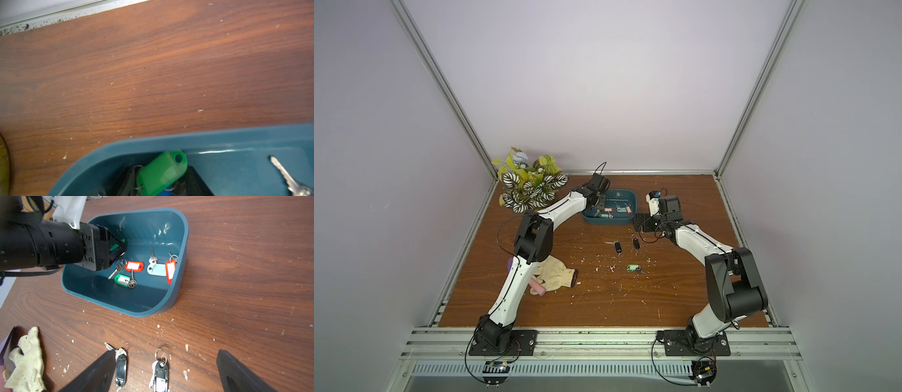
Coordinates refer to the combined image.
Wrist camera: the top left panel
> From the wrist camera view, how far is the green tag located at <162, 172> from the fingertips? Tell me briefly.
0.6 inches, roughly.
